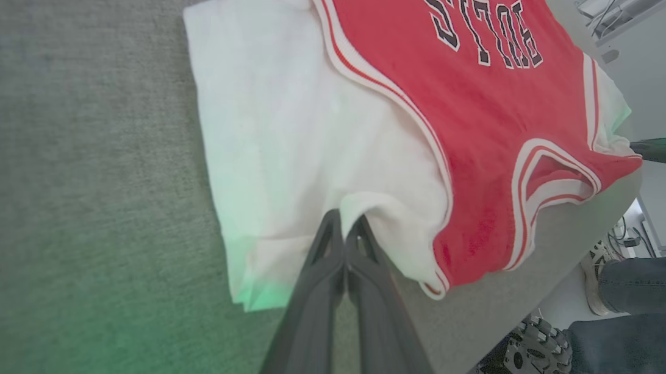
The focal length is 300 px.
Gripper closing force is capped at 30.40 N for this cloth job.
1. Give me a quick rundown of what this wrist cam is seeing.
The dark gripper fingers are pinching a fold of white fabric on a grey surface. A sleeveless jersey with striped trim and dark lettering lies next to and partly over the white cloth. Some machine hardware shows past the surface's edge on the right.
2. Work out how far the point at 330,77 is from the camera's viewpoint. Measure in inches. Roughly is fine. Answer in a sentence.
I'd say 5 inches.
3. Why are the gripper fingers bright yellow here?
They aren't yellow, the fingers are dark grey.
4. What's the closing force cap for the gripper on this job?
It's capped at 30.40 N.
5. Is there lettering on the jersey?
Yes, there's dark lettering with a light outline on it.
